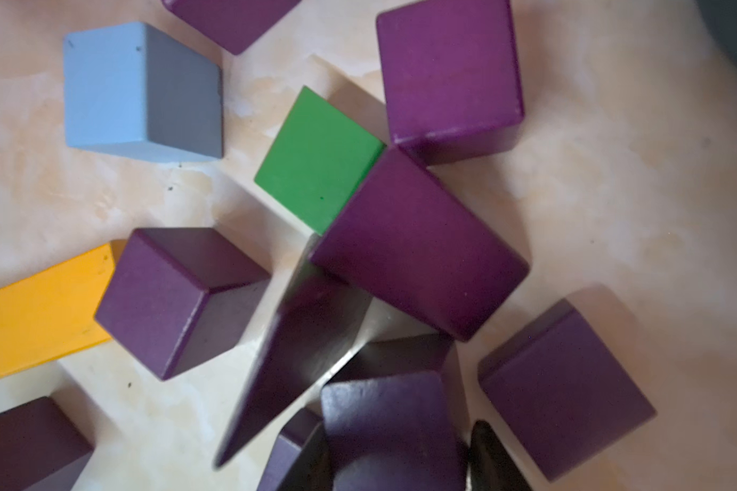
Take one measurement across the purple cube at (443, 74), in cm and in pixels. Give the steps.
Real size ≈ 2.9 cm
Edge pixels: (383, 84), (518, 64)
Size in the image = sqrt((518 - 383)^2 + (84 - 64)^2) = 136 px
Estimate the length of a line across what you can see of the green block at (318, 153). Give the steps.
Real size ≈ 2.9 cm
Edge pixels: (282, 204), (346, 116)
Size in the image = sqrt((346 - 282)^2 + (204 - 116)^2) = 109 px
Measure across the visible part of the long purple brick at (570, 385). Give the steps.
Real size ≈ 3.0 cm
Edge pixels: (512, 430), (611, 354)
Size in the image = sqrt((611 - 512)^2 + (430 - 354)^2) = 125 px
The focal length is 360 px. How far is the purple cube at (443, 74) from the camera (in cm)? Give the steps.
Distance from the camera = focal length * real size / size in the image = 360 * 2.9 / 136 = 7.7 cm
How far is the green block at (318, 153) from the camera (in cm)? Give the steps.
Distance from the camera = focal length * real size / size in the image = 360 * 2.9 / 109 = 9.6 cm
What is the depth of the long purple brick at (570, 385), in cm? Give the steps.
Distance from the camera = focal length * real size / size in the image = 360 * 3.0 / 125 = 8.6 cm
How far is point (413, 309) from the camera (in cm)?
8.8
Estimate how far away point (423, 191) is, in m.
0.076
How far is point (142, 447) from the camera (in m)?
0.136
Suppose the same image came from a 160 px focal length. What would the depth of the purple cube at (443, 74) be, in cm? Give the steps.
Distance from the camera = focal length * real size / size in the image = 160 * 2.9 / 136 = 3.4 cm
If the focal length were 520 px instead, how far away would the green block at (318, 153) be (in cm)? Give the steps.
Distance from the camera = focal length * real size / size in the image = 520 * 2.9 / 109 = 13.8 cm
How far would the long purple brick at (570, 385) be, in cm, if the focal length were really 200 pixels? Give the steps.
Distance from the camera = focal length * real size / size in the image = 200 * 3.0 / 125 = 4.8 cm
